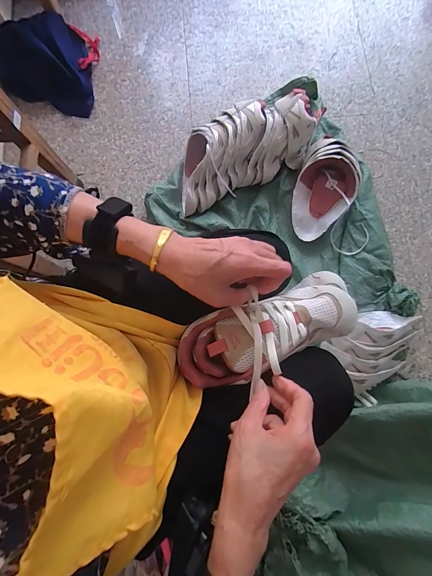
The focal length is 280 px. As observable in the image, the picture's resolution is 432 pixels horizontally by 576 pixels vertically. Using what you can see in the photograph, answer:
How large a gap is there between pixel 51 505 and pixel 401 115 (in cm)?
130.3

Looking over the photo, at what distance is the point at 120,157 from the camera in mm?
909

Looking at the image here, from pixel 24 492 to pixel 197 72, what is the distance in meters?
1.231

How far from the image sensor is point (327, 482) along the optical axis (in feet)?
2.183

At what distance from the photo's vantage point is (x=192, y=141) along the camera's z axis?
80.7 cm

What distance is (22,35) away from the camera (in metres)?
0.876

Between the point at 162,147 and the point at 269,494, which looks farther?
the point at 162,147

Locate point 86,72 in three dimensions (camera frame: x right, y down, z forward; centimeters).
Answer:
(-47.2, -78.4, 100.9)

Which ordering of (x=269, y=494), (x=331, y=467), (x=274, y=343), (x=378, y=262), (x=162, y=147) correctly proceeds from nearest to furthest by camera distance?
(x=269, y=494)
(x=274, y=343)
(x=331, y=467)
(x=378, y=262)
(x=162, y=147)

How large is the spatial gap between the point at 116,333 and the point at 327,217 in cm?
68.7

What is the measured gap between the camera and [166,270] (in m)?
0.291

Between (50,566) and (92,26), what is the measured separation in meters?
1.585

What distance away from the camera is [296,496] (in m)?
0.617

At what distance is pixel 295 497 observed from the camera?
613mm

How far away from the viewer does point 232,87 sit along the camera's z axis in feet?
3.288

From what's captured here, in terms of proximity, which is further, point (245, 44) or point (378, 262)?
point (245, 44)

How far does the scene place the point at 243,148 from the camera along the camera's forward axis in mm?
791

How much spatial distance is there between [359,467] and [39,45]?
4.889 feet

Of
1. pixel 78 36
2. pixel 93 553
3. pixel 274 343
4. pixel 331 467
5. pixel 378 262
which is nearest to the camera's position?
pixel 93 553

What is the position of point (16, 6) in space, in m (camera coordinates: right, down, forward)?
(-0.860, -1.210, 1.189)

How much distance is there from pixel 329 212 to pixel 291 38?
2.484ft

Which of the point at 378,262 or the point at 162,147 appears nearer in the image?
the point at 378,262

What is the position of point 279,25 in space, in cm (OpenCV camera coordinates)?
(24.5, -101.2, 106.5)
